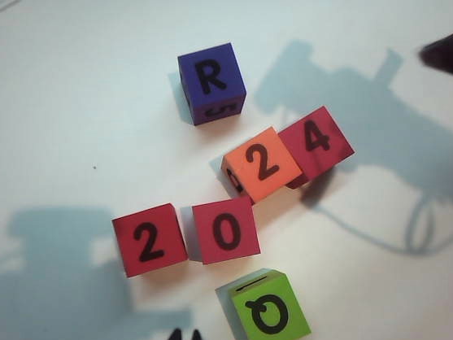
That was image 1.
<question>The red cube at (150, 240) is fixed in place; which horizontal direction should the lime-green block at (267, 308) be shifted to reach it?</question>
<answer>left</answer>
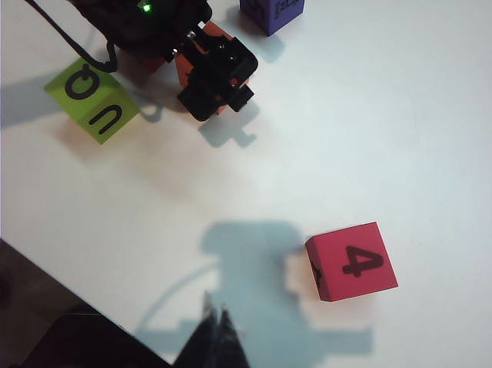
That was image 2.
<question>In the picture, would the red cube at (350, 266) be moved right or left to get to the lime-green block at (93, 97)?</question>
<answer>left</answer>
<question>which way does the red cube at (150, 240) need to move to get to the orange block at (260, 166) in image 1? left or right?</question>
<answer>right</answer>
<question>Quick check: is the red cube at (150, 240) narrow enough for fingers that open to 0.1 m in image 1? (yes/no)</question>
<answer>Yes.</answer>
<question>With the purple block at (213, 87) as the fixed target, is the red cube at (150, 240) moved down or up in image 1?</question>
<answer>up</answer>
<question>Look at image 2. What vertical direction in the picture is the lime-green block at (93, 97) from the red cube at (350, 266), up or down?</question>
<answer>up</answer>
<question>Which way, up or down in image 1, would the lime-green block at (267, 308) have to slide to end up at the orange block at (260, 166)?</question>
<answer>up</answer>
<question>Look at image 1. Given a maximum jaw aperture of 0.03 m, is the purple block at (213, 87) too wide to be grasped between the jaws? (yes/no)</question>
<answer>Yes.</answer>
